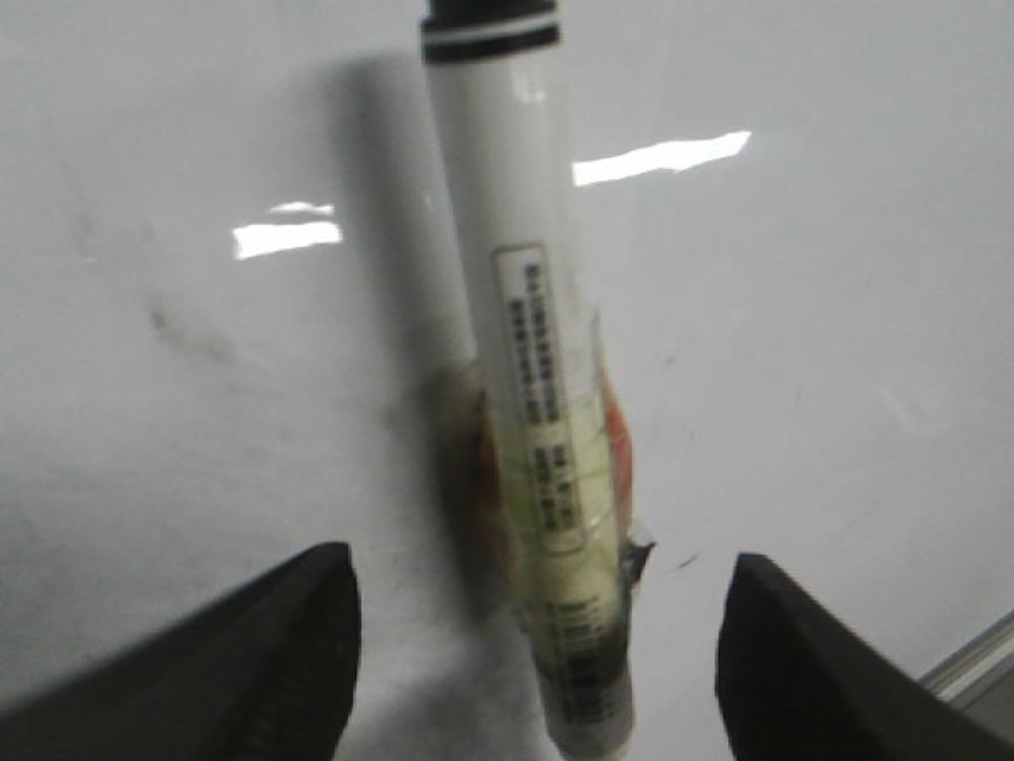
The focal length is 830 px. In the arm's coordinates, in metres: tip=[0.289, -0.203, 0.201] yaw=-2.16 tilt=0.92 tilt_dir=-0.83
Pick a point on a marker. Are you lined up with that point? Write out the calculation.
Marker: pixel (494, 58)
Spot straight below the gripper: (539, 609)
Offset right in the picture ~ -0.026 m
Offset up in the picture ~ 0.033 m
Picture right, in the arm's axes = (cos(yaw), sin(yaw)) = (cos(-2.16), sin(-2.16)) = (-0.556, -0.831)
Picture up, in the arm's axes = (-sin(yaw), cos(yaw)) = (0.831, -0.556)
Move = offset right * picture right + offset up * picture up = -0.026 * (-0.556, -0.831) + 0.033 * (0.831, -0.556) = (0.042, 0.003) m
Target = tip + move = (0.289, -0.203) + (0.042, 0.003) = (0.331, -0.200) m
Length of the move = sqrt(0.042**2 + 0.003**2) = 0.042 m
Lined up (within 0.02 m)? 0.042 >= 0.02, so no
